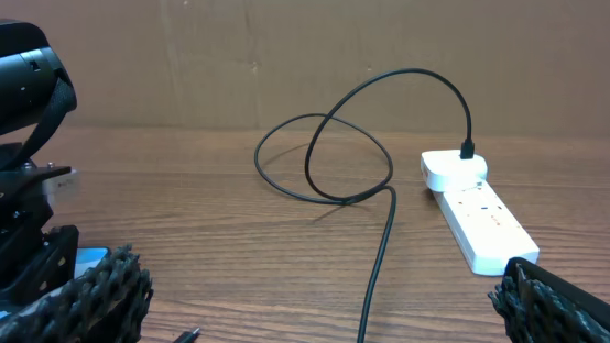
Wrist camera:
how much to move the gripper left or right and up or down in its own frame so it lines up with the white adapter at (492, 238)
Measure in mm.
right 154mm; down 151mm
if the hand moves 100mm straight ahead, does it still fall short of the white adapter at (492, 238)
yes
